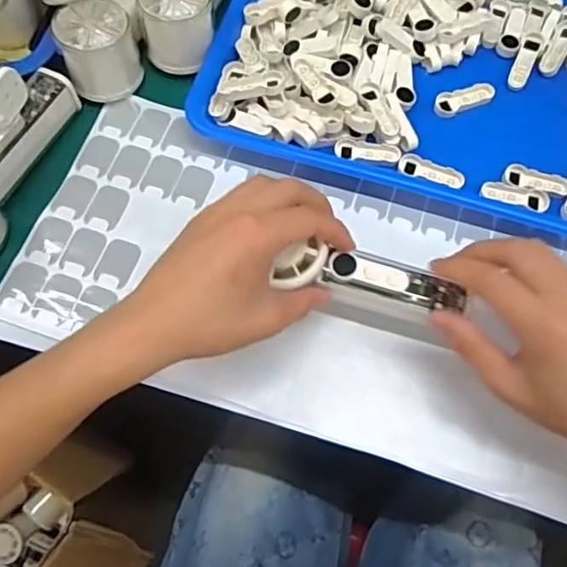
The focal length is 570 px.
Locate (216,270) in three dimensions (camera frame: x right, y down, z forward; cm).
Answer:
(-3.3, -0.8, 29.7)

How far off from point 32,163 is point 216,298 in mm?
228

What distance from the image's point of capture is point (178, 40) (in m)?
0.44

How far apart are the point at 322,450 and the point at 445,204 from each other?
0.980 ft

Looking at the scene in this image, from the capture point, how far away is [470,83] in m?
0.45

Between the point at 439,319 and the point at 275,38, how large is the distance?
274 millimetres

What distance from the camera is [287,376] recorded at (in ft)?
1.30

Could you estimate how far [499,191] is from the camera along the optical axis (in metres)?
0.42

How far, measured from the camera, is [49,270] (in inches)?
16.39

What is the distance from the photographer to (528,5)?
465 mm

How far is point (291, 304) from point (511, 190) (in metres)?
0.21

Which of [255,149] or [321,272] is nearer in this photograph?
[321,272]

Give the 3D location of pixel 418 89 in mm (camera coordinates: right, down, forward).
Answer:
(112, -160, 445)

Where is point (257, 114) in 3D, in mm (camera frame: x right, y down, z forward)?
(-19, -133, 431)

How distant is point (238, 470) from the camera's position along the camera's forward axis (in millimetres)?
568

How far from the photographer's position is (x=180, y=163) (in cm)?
43.9

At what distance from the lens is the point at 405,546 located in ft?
1.69

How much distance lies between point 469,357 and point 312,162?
19.3cm

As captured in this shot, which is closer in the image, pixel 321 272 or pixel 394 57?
pixel 321 272

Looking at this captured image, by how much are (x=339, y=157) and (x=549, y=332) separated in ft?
0.69
